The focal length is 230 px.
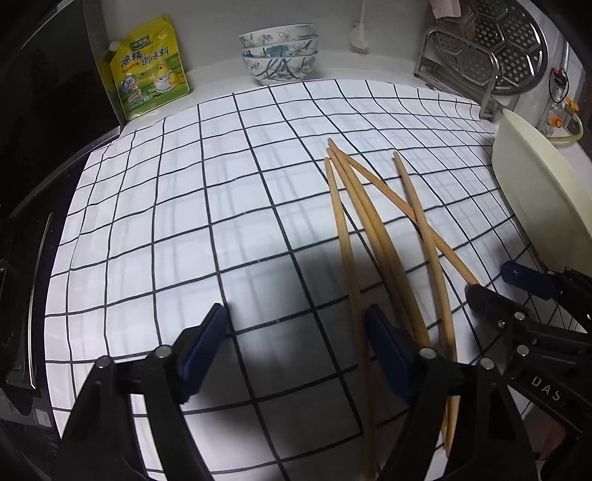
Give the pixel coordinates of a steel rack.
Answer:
[459, 56]

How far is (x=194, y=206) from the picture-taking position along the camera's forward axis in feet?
0.531

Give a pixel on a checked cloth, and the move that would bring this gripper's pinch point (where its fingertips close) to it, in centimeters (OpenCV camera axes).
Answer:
[229,207], offset (-4.8, -6.5, 3.0)

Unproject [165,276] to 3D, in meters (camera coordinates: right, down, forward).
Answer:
(-0.087, 0.019, 0.132)

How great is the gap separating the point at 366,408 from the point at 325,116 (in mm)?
274

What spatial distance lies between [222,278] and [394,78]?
523 millimetres

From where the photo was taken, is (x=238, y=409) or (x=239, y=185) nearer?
(x=238, y=409)

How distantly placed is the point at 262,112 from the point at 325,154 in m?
0.107

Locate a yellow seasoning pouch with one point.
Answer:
(150, 69)

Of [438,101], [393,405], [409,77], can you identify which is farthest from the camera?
[409,77]

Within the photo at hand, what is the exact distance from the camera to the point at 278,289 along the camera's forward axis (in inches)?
5.12

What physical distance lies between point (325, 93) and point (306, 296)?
26.7 cm

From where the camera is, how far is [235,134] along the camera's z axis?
21.0 centimetres

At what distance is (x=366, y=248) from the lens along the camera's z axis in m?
0.144

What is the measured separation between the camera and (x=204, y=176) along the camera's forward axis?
0.586 ft

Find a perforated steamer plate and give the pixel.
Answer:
(511, 48)

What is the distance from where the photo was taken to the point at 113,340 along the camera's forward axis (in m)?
0.106

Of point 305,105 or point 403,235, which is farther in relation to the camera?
point 305,105

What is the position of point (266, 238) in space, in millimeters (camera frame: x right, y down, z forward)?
(-18, -7, 148)

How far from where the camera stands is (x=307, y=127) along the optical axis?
8.50 inches

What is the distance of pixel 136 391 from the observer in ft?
0.177
